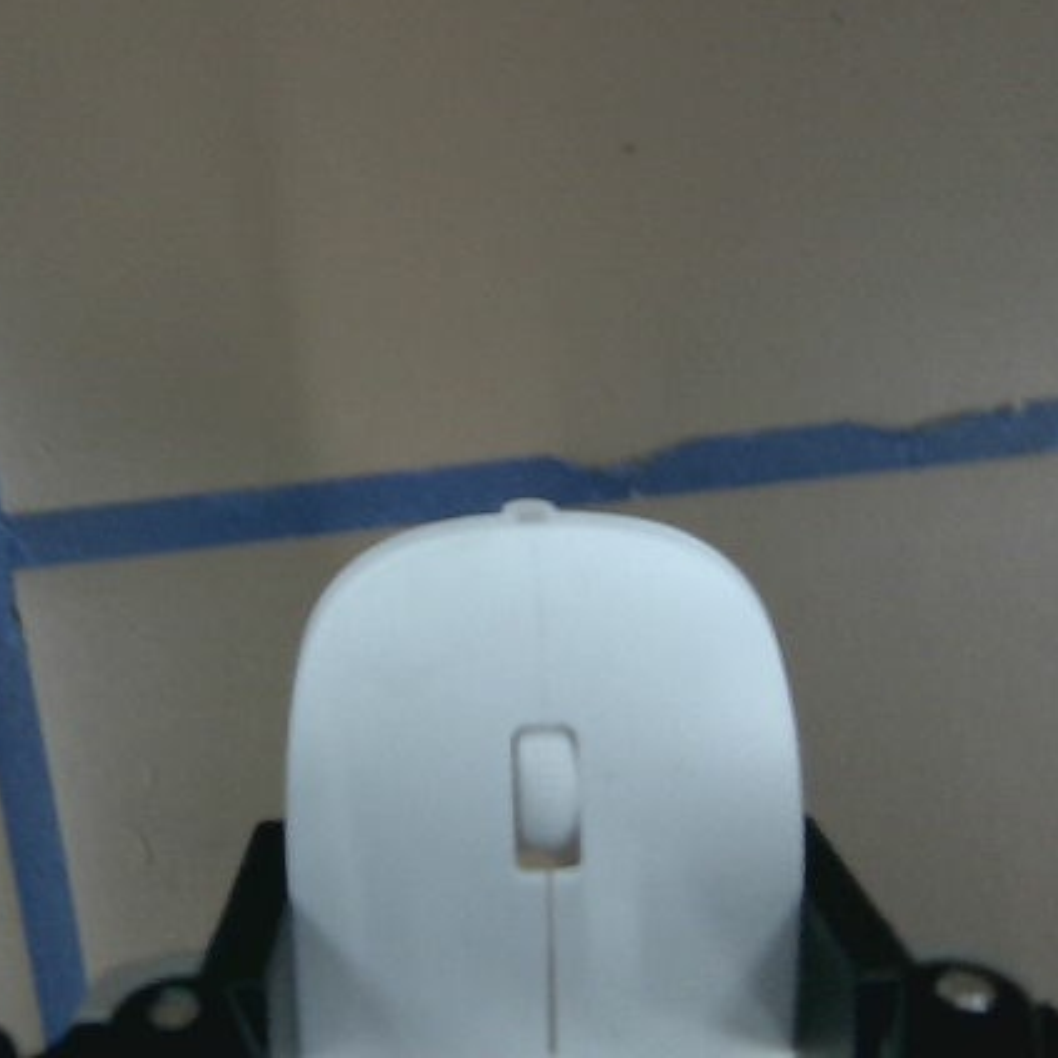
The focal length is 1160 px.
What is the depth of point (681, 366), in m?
0.205
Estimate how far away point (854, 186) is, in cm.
20.1
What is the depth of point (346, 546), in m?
0.208
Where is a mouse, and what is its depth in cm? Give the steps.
Location: (544, 764)
Opposite edges: (286, 779), (799, 779)
Span in the image = 799 - 286 = 513 px
True span ≈ 6.1 cm
Depth = focal length * true span / span in the image = 1160 * 6.1 / 513 = 13.8 cm
